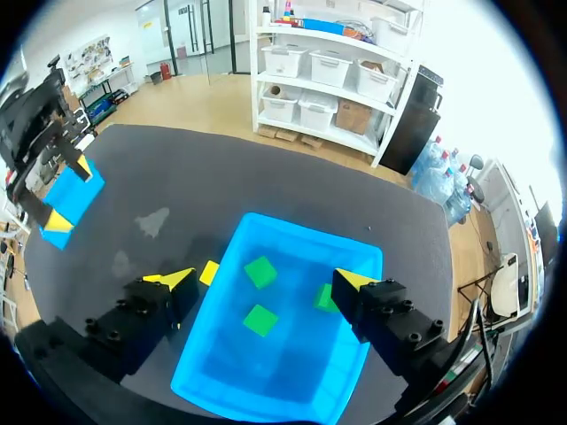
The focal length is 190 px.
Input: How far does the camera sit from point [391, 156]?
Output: 129 centimeters
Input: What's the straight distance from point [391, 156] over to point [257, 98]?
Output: 120 centimeters
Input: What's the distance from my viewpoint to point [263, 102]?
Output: 149 centimeters
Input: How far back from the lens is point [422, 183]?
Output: 105 centimeters
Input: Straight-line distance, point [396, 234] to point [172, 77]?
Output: 467 centimeters
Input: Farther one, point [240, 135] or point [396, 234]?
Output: point [240, 135]
